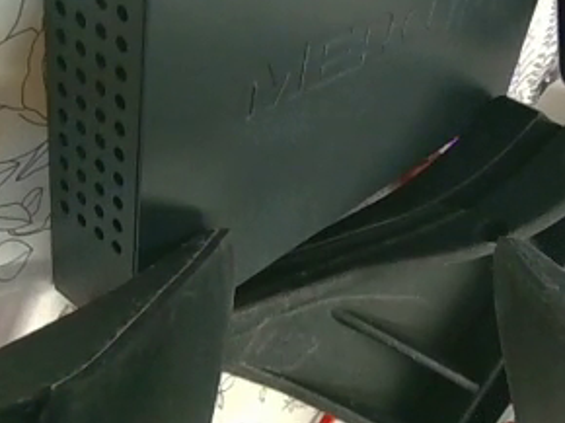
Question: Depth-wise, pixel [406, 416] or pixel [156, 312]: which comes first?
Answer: pixel [156, 312]

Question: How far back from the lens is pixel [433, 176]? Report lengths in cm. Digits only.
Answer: 23

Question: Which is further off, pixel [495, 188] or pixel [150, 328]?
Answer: pixel [495, 188]

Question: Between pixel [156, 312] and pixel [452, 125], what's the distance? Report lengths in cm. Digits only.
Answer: 15

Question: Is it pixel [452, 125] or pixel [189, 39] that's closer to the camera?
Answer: pixel [189, 39]

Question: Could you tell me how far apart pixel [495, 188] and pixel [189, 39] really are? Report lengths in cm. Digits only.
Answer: 12

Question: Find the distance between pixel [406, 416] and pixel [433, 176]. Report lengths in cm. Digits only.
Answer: 7

